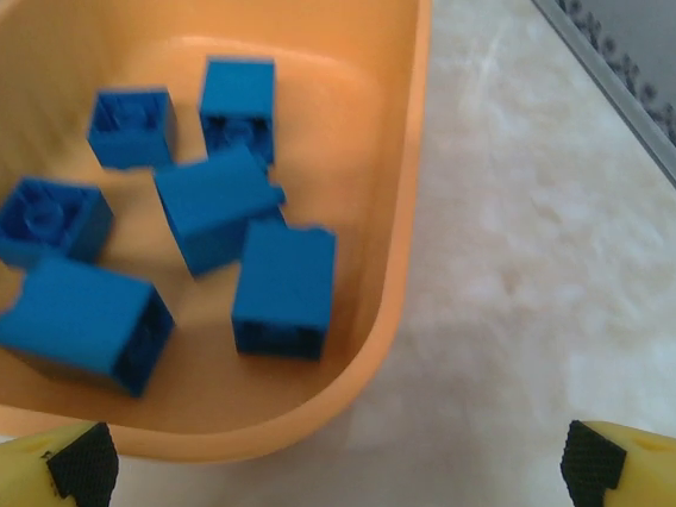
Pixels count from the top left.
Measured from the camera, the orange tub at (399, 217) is 132 mm away.
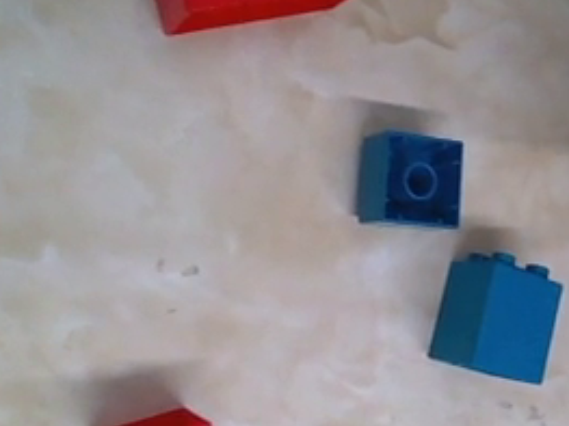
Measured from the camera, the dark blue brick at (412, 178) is 302 mm away.
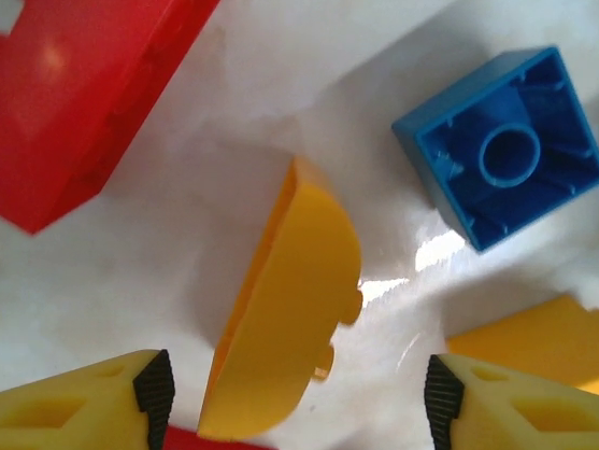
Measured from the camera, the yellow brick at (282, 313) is 87 mm away.
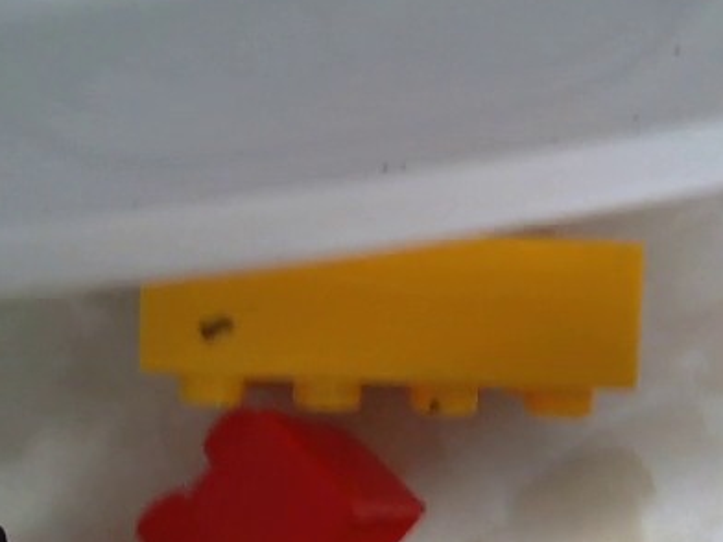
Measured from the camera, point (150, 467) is 124 mm away.
